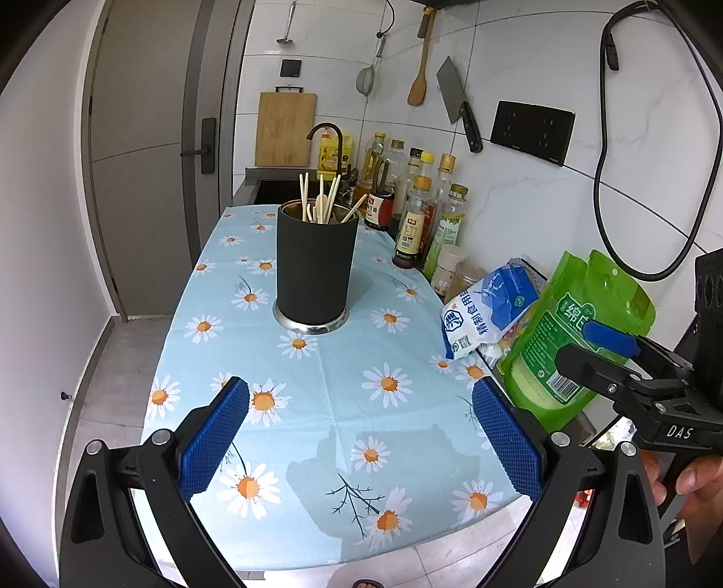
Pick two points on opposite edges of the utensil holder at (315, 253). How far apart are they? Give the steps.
Actual span ≈ 9.9 cm
Edges: (277, 264), (350, 271)
Span in the image = sqrt((350 - 277)^2 + (271 - 264)^2) = 73 px
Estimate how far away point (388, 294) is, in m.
0.508
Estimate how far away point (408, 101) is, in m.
0.674
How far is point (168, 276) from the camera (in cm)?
133.9
